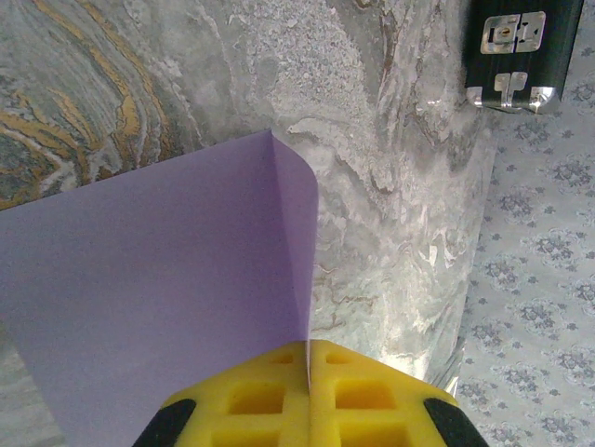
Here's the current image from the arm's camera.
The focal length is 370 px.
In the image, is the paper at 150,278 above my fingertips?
Yes.

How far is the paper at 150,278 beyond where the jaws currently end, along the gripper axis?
It's 0.022 m.

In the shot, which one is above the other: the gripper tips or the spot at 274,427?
In the shot, the gripper tips are above the spot at 274,427.

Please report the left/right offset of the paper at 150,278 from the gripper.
Roughly 0.047 m left for the paper at 150,278.

